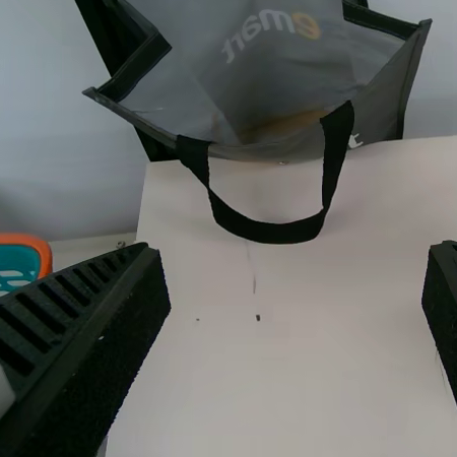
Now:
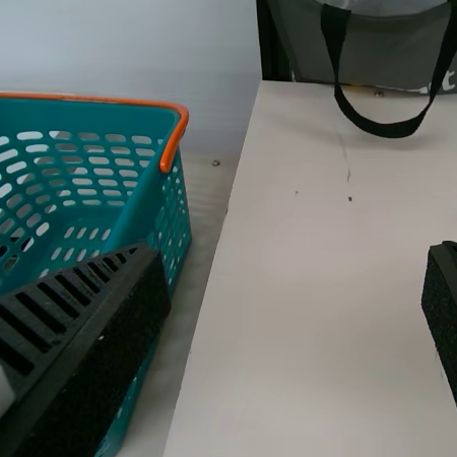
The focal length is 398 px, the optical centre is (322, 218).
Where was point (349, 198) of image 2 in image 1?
[257, 317]
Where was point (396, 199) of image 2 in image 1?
[309, 308]
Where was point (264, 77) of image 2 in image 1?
[151, 158]
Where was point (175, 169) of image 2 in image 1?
hidden
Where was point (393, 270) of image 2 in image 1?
[311, 409]
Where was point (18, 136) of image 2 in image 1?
out of view
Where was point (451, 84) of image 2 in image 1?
[358, 142]
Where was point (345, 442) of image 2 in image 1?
out of view
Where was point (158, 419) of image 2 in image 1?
out of view
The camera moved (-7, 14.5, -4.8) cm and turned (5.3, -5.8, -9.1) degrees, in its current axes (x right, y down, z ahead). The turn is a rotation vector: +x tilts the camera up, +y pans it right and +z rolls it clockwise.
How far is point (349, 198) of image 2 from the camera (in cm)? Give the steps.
Same point in image 1: (257, 317)
Lens distortion: small
Corrected for the turn = (257, 317) rotated by (-5.3, 5.8, 9.1) degrees = (279, 347)
Parallax in y = 347 − 198 = 149 px
Pixels from centre = 347 − 218 = 129 px
Depth = (focal length × move down − pixels from centre × move ahead) ÷ parallax = (398 × 14.5 − 129 × (-4.8)) ÷ 149 = (5771 − (-619.2)) ÷ 149 = 6390.2 ÷ 149 = 42.9 cm
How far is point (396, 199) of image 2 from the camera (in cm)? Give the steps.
Same point in image 1: (309, 308)
Lens distortion: small
Corrected for the turn = (309, 308) rotated by (-5.3, 5.8, 9.1) degrees = (332, 347)
Parallax in y = 347 − 199 = 148 px
Pixels from centre = 347 − 218 = 129 px
Depth = (focal length × move down − pixels from centre × move ahead) ÷ parallax = (398 × 14.5 − 129 × (-4.8)) ÷ 148 = (5771 − (-619.2)) ÷ 148 = 6390.2 ÷ 148 = 43.2 cm
